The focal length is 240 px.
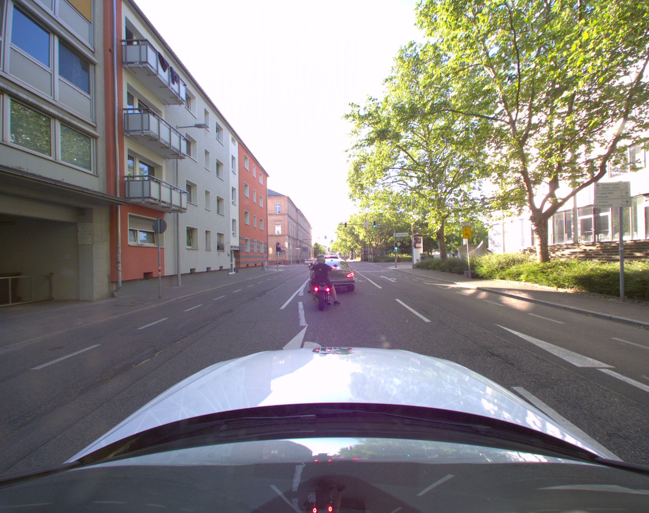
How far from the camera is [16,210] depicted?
7.13 m

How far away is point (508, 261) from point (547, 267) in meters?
2.43

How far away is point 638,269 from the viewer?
7628mm

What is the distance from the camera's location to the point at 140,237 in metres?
11.3

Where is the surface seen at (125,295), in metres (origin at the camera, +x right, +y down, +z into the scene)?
(-8.49, 1.65, 10.13)

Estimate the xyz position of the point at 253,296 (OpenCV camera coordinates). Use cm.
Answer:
(-313, 169, 1004)

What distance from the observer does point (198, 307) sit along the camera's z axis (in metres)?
7.92

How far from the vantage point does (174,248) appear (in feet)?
42.9

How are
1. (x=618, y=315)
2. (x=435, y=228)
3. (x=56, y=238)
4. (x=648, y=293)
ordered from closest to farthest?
(x=618, y=315) → (x=648, y=293) → (x=56, y=238) → (x=435, y=228)

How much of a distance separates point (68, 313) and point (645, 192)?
31.6 meters

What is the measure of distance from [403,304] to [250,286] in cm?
889

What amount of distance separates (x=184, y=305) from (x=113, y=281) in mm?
3584

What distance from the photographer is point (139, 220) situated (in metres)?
11.1

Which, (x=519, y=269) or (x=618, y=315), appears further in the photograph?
(x=519, y=269)

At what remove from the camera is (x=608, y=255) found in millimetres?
13804

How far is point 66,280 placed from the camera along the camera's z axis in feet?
29.7

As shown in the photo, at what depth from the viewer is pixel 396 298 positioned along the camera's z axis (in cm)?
861

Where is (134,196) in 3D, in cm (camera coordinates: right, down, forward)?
(-801, -240, 999)

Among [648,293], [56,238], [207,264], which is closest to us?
[648,293]

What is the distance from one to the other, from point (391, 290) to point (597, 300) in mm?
6377

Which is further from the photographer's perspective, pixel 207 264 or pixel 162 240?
pixel 207 264

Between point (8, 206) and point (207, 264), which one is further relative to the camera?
point (207, 264)

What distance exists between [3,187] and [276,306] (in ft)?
25.8
